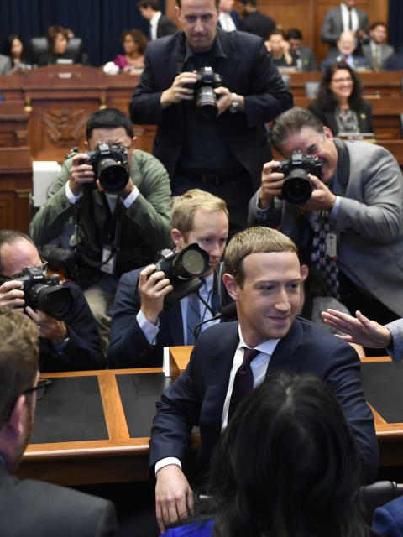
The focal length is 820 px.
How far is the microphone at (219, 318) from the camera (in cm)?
216.6
